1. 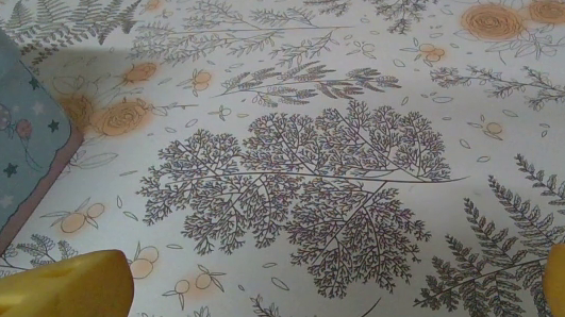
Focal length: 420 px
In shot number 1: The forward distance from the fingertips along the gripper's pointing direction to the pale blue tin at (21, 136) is 4.1 in.
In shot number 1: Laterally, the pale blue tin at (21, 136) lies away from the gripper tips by 5.8 in left.
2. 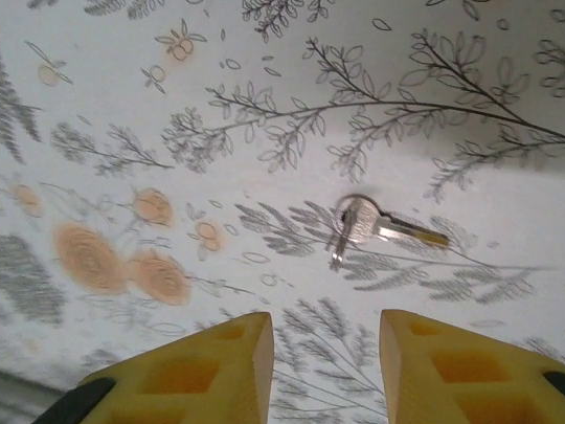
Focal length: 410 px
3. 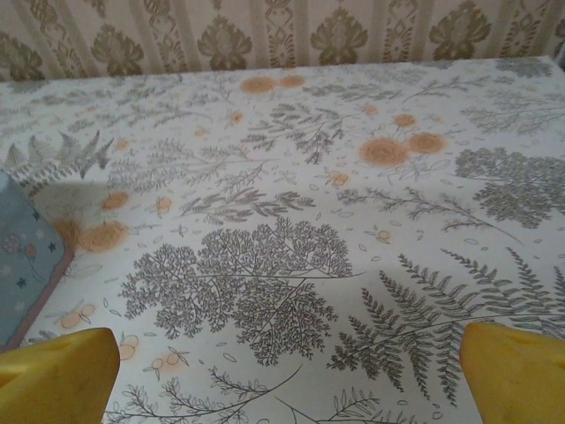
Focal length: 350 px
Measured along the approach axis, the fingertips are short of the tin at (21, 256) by 4.3 in.
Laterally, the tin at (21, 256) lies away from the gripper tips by 6.3 in left.
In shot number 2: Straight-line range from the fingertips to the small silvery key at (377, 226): 2.2 in.
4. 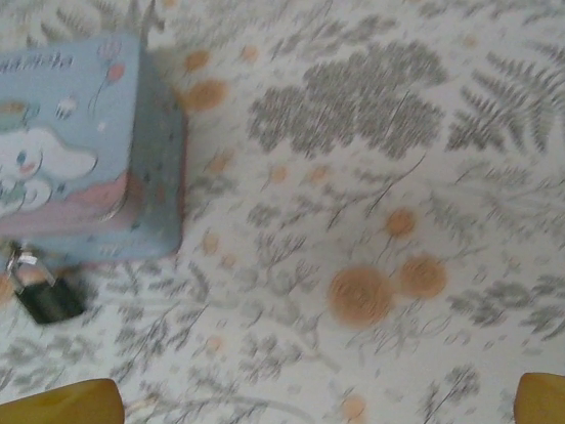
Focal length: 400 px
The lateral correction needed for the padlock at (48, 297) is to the left.
